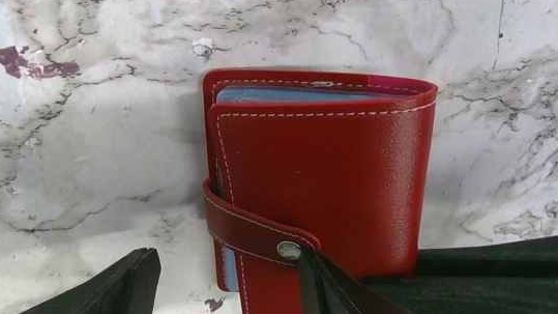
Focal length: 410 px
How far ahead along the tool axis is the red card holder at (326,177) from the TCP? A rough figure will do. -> 0.01 m.
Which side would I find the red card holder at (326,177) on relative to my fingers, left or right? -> Right.
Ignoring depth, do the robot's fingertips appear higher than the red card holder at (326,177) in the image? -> No.
